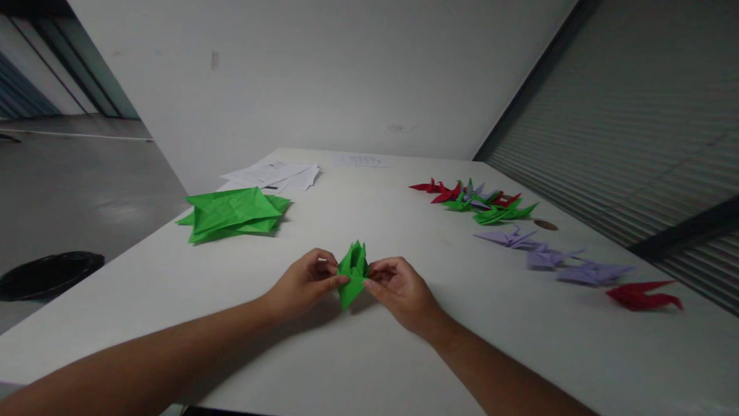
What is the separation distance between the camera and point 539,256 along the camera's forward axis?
1.679 ft

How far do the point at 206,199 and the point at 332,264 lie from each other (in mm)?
442

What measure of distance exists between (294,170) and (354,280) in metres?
0.631

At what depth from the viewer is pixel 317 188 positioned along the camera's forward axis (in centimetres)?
66.4

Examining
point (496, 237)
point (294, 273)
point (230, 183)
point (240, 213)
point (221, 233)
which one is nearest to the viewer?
point (294, 273)

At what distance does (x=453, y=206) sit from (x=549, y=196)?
451 millimetres

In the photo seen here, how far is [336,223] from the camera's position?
1.710 feet

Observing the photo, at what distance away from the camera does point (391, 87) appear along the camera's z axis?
40.32 inches

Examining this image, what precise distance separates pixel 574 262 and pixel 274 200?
0.719 meters

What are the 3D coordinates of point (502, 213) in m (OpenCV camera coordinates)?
(0.364, 0.020, 0.631)

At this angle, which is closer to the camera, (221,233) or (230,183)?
(221,233)

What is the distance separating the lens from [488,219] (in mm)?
613

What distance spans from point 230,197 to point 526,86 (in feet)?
4.456

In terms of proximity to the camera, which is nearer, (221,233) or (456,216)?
(221,233)

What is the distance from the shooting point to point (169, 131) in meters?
0.933

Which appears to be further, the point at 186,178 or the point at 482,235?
the point at 186,178

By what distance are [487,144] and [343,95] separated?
84.9cm

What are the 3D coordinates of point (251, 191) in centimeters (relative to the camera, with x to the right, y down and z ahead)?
(-35.5, -6.7, 54.1)

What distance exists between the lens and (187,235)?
383 millimetres

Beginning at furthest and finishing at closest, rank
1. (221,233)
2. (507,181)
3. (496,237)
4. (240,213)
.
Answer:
(507,181)
(496,237)
(240,213)
(221,233)

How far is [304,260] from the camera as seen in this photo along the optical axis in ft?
0.940

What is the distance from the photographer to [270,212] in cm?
48.2

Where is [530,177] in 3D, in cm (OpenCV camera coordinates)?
(64.9, -17.1, 94.0)
